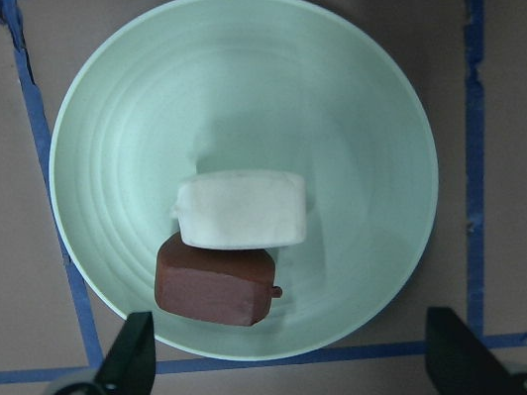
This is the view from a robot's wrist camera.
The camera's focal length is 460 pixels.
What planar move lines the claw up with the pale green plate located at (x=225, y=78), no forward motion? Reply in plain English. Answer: Needs 1.1 inches left and 3.5 inches up to point at the pale green plate.
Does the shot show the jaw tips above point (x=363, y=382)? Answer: Yes.
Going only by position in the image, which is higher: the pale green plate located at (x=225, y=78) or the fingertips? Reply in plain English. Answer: The pale green plate located at (x=225, y=78) is higher in the image.
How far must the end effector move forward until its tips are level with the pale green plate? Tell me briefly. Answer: Approx. 3.7 inches.
